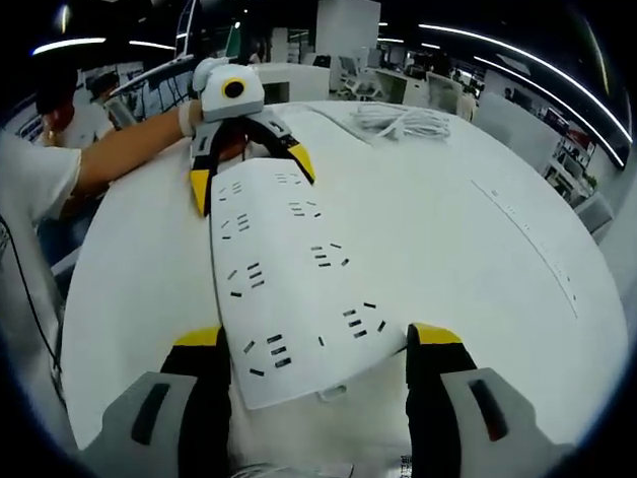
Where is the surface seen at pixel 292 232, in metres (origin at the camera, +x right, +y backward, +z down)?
(-0.017, -0.144, -0.004)

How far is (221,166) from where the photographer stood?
0.820ft

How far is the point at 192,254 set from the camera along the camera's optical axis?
0.16m

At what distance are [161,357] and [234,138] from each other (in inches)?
10.46

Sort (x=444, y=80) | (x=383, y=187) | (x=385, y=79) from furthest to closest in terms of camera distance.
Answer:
(x=385, y=79)
(x=444, y=80)
(x=383, y=187)

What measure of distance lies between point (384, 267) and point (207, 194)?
17.5 cm

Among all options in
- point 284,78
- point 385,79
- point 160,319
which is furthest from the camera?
point 385,79

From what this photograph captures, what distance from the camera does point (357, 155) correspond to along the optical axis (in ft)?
0.94

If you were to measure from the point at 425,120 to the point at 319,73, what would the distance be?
1.81m

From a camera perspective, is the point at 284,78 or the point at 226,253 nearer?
the point at 226,253

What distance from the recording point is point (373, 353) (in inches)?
3.79

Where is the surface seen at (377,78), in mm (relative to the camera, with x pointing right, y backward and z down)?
(931, -2575, -2507)

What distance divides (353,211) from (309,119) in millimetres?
289

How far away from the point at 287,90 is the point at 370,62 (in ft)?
7.86

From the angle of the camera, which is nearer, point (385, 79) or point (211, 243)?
point (211, 243)

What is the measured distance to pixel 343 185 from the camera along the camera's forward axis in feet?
0.77

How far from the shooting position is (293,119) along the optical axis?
38.7cm

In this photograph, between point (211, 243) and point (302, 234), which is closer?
point (302, 234)

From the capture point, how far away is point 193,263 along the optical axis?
0.15m

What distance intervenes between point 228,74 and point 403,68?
472.1 centimetres

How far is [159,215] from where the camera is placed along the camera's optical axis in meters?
0.19

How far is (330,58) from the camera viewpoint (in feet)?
9.96

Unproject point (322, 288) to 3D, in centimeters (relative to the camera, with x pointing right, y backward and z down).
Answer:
(0.2, -11.8, 2.8)
